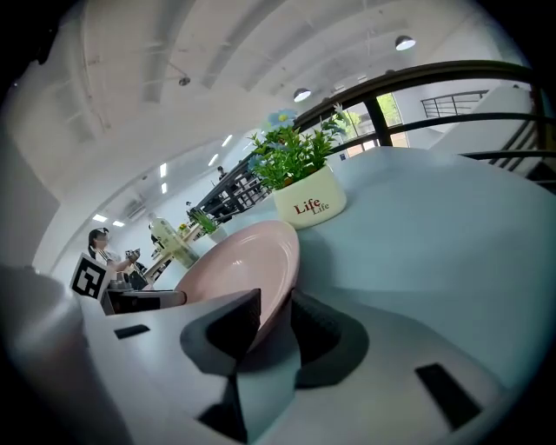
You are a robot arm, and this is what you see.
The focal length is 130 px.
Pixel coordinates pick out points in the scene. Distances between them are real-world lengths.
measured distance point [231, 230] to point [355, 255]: 16.1 in
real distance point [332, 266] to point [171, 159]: 126.9 in
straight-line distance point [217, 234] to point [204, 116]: 144.7 in
